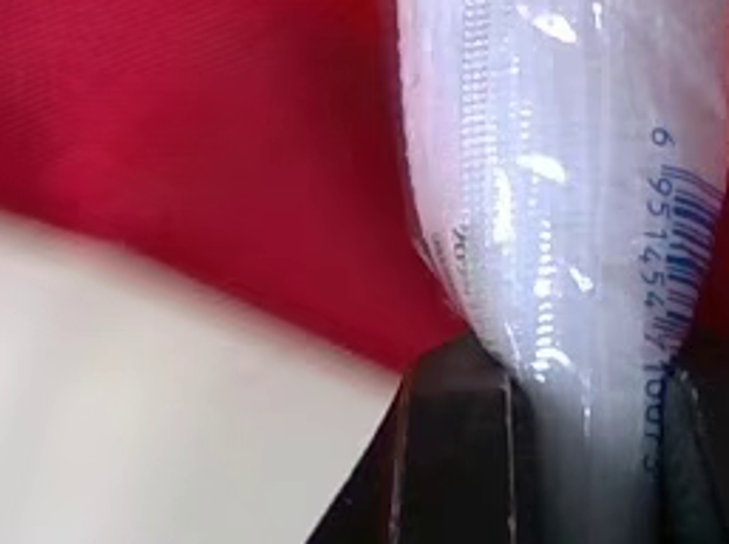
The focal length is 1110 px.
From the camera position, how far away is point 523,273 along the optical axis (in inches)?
3.08

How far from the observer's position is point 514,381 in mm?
76

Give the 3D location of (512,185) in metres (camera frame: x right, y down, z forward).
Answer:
(0.011, -0.006, 0.080)

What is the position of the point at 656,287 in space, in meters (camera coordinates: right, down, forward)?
(0.021, 0.001, 0.077)

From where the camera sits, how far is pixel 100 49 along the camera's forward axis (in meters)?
0.131

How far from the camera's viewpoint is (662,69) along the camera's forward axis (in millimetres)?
80

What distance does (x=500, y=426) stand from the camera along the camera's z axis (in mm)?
69

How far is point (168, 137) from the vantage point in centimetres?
12.6

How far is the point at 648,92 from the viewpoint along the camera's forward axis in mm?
80

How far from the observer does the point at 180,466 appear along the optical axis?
0.413ft

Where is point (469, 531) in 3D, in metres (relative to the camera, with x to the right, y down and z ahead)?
(0.006, 0.015, 0.063)

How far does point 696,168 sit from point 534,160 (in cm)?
1.2

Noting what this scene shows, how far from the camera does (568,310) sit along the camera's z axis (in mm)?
76
